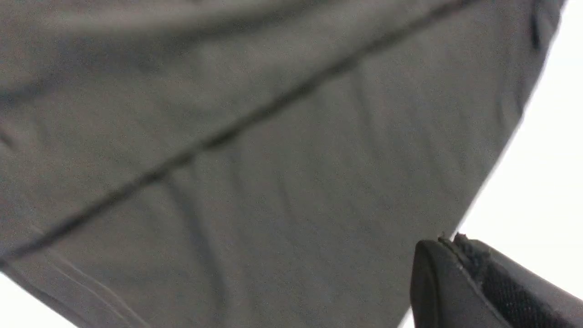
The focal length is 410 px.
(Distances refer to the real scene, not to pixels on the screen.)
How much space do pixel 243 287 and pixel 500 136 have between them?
0.174 meters

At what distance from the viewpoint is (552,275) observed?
0.232 meters

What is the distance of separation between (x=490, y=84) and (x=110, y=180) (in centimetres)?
23.7

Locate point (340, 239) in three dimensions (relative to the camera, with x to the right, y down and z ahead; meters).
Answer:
(0.028, 0.041, 0.239)

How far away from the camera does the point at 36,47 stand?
0.268 metres

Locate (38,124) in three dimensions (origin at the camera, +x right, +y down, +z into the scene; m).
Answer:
(-0.161, -0.028, 0.261)

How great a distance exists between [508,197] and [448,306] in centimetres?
17.8

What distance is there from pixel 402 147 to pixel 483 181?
0.164ft

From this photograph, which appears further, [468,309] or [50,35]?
[50,35]

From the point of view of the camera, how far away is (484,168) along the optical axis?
0.241m

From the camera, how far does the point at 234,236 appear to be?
9.52 inches

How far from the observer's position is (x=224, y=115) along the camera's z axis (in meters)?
0.252

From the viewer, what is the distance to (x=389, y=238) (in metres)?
0.239

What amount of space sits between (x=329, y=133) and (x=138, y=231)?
0.129 m

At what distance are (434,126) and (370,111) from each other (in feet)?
0.128

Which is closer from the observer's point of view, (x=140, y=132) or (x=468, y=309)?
(x=468, y=309)

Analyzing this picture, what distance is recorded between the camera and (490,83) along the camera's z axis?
0.813 ft

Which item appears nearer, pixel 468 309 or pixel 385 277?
pixel 468 309

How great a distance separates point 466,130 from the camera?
244mm

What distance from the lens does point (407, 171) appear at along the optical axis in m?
0.242

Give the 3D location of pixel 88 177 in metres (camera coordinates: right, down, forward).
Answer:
(-0.126, 0.005, 0.254)
